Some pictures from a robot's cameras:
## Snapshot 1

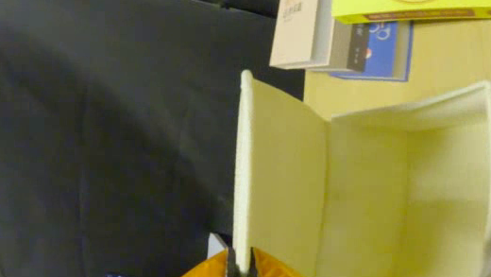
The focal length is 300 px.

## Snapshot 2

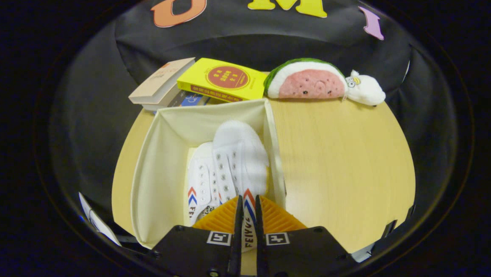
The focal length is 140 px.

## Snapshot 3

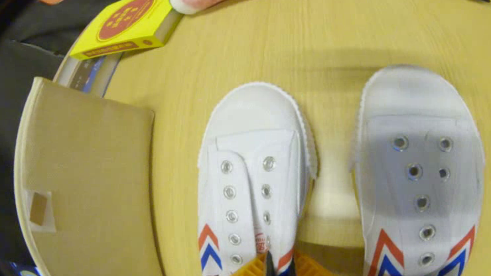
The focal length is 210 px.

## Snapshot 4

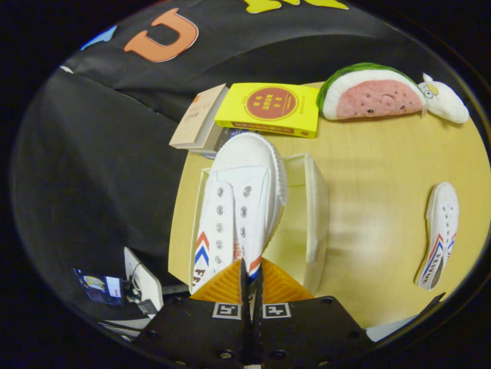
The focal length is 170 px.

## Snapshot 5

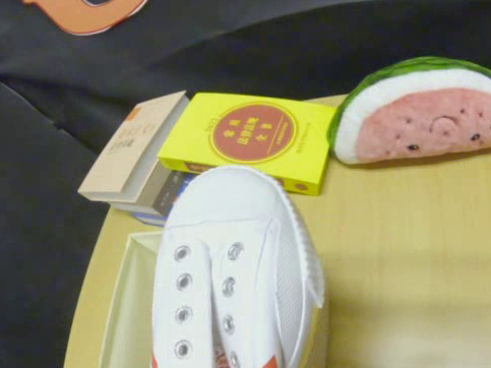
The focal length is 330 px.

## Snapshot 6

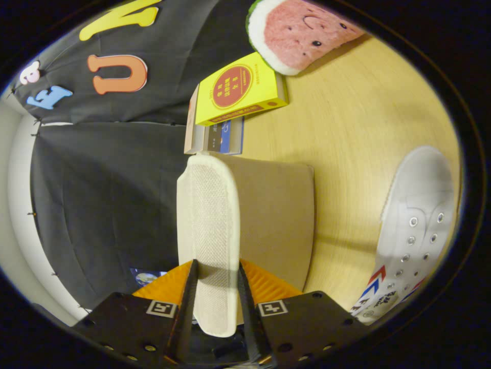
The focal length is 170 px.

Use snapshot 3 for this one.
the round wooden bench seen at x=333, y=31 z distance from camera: 176 millimetres.
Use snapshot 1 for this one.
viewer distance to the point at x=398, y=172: 347 millimetres.
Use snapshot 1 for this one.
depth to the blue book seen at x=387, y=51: 408 millimetres.
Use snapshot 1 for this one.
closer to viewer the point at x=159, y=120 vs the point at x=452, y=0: The point at x=452, y=0.
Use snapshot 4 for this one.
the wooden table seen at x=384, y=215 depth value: 226 millimetres.
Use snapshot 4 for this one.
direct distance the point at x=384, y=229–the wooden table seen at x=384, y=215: 33 millimetres.
